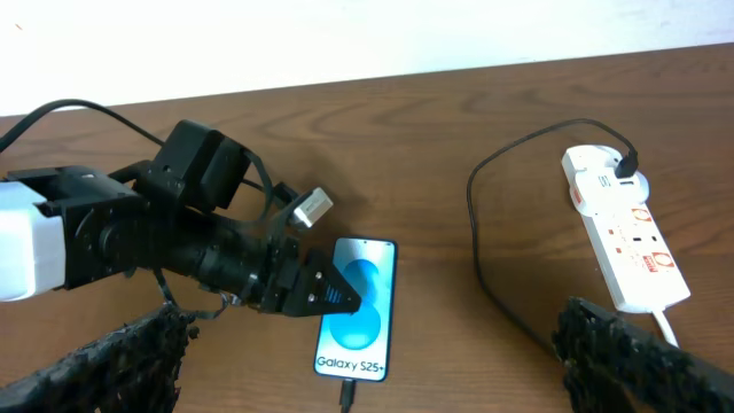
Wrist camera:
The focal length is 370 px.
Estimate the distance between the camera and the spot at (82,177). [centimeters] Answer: 25.1
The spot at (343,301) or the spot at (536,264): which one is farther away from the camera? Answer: spot at (536,264)
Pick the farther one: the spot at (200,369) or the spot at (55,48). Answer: spot at (55,48)
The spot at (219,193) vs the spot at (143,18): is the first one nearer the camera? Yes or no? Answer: Yes.
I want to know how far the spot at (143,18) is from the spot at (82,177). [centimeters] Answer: 42.5
